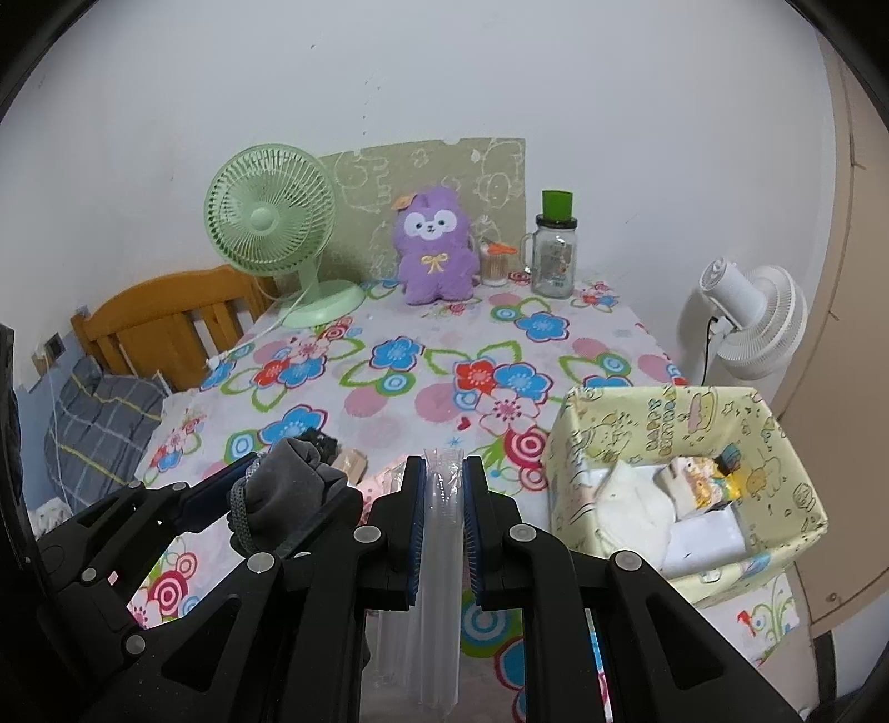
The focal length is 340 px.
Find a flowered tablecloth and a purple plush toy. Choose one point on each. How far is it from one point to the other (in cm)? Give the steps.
Flowered tablecloth: pixel (423, 362), depth ≈ 45.2 cm
Purple plush toy: pixel (436, 245), depth ≈ 54.8 cm
Difference across the image ≈ 20.5 cm
Depth difference = 54.8 - 45.2 = 9.6 cm
Straight-line distance = √(difference across the image² + depth difference²) = √(20.5² + 9.6²) = 22.6 cm
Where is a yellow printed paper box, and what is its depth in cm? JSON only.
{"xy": [667, 412], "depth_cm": 23.2}
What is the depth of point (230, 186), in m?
0.37
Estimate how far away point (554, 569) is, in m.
0.06
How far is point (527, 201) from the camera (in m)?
0.60
